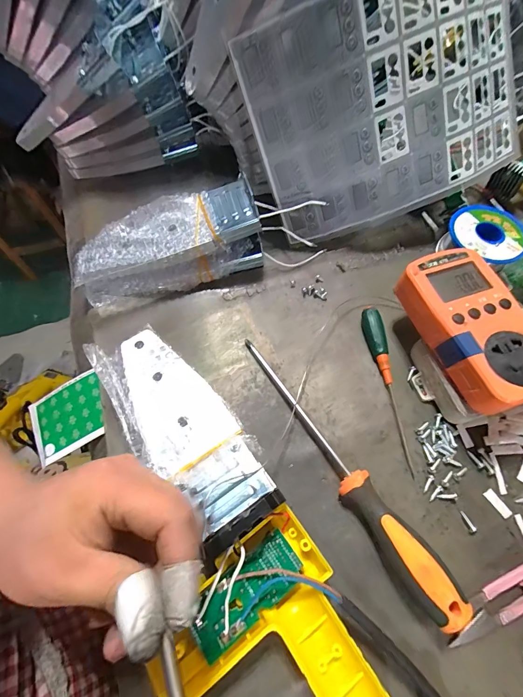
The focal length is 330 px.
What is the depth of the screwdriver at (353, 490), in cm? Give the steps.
Edge pixels: (245, 343), (469, 624)
Real size across the line of sight ≈ 27.2 cm
Size in the image = √((469 − 245)² + (624 − 343)²) = 359 px
Depth = focal length × real size ÷ size in the image = 330 × 27.2 ÷ 359 = 25.0 cm
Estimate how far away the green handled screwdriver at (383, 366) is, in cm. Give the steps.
Edge pixels: (369, 307), (413, 478)
Real size across the line of sight ≈ 15.1 cm
Size in the image = √((413 − 369)² + (478 − 307)²) = 177 px
Depth = focal length × real size ÷ size in the image = 330 × 15.1 ÷ 177 = 28.2 cm
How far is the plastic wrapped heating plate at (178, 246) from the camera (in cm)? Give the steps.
Edge pixels: (73, 273), (259, 219)
Real size across the line of sight ≈ 18.7 cm
Size in the image = √((259 − 73)² + (273 − 219)²) = 194 px
Depth = focal length × real size ÷ size in the image = 330 × 18.7 ÷ 194 = 31.8 cm
